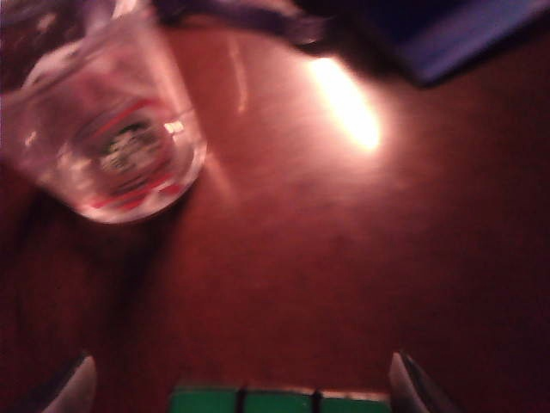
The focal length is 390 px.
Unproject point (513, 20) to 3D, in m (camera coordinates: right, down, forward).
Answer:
(0.129, -0.102, 0.215)

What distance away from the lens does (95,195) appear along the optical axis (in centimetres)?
17.7

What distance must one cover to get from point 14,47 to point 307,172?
0.735ft

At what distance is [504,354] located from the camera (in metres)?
0.15

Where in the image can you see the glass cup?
(106, 128)

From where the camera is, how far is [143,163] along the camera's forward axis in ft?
0.56

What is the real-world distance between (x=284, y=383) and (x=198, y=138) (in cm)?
12.5

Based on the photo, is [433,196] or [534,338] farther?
[433,196]

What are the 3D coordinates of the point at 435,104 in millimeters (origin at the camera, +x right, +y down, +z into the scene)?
(81, -53, 206)

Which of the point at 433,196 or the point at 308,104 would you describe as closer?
the point at 433,196

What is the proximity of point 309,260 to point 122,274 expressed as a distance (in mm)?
87

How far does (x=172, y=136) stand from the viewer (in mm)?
177

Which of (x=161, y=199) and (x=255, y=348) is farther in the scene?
(x=161, y=199)

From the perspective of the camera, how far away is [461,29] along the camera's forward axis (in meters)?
0.22

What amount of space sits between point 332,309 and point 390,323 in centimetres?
2.4

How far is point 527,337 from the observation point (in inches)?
6.01

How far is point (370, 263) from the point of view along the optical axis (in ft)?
0.57

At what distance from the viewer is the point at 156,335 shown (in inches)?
6.62
